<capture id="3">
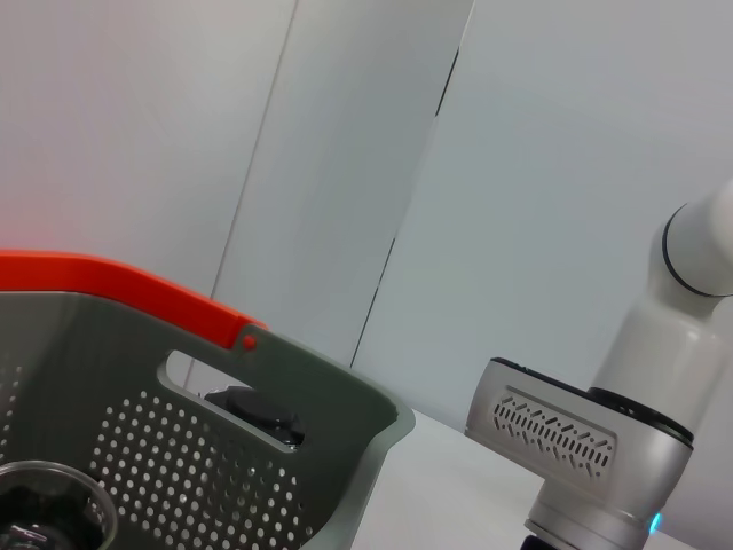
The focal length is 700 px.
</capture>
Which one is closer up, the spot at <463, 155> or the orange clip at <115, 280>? orange clip at <115, 280>
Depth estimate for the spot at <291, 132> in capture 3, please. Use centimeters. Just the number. 64.8
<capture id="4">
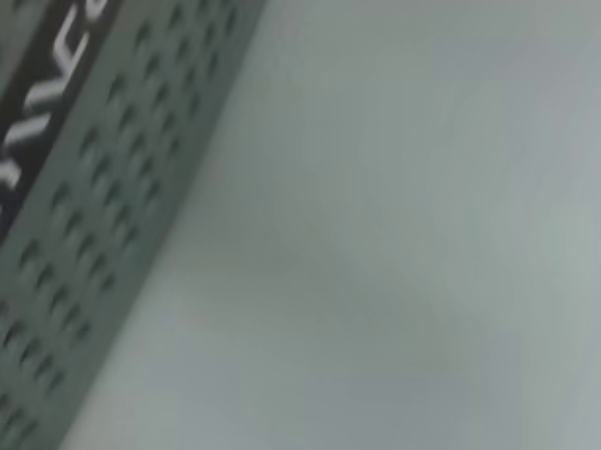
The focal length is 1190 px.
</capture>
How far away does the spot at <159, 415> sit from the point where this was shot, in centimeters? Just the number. 24.8
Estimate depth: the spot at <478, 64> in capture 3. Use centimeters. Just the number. 87.4
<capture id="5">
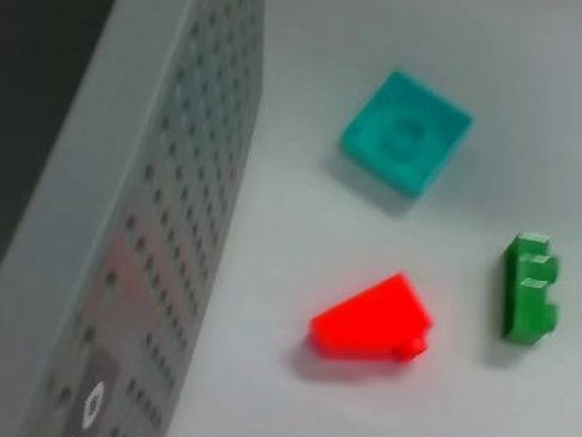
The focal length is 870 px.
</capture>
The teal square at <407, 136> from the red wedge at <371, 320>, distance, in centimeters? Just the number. 6.5
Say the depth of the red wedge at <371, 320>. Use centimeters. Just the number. 25.4
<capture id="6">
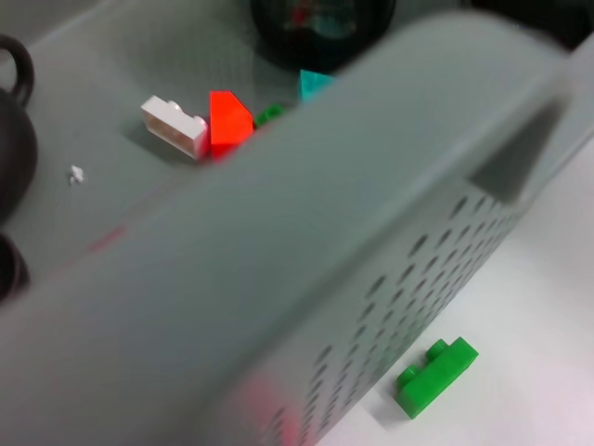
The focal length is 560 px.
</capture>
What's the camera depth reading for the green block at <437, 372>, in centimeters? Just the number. 20.8
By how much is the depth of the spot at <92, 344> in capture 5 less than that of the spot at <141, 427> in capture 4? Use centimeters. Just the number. 9.7
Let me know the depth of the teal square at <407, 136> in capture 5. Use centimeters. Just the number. 28.3
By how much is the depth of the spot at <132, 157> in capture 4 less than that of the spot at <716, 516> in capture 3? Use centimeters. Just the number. 61.2
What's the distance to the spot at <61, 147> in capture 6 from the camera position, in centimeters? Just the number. 26.8
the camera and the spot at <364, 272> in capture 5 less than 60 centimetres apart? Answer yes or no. yes
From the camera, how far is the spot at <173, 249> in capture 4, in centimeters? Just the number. 26.3
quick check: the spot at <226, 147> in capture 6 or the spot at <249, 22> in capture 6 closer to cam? spot at <226, 147> in capture 6
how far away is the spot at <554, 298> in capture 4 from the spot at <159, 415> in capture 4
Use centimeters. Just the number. 8.8
